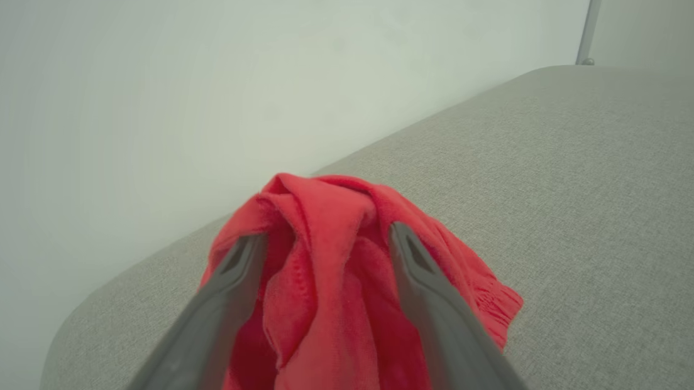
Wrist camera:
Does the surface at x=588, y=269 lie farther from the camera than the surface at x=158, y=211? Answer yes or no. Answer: No
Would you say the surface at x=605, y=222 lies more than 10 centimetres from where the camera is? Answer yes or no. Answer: Yes
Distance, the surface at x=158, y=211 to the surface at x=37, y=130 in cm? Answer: It comes to 13.6 centimetres.
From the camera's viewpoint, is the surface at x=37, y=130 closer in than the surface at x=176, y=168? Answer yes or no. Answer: Yes
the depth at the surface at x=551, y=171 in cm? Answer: The depth is 34.6 centimetres.
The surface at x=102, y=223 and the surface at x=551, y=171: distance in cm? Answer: Around 50.8 centimetres.
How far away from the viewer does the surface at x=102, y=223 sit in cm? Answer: Looks like 33.5 centimetres.
